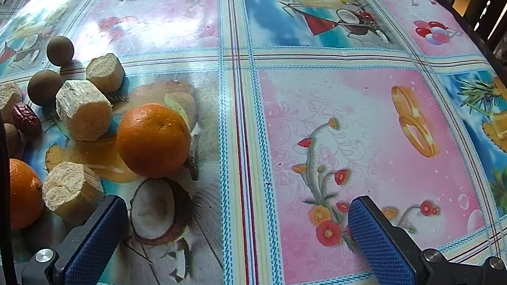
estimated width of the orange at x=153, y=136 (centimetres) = 3.3
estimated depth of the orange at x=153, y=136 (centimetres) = 10.6
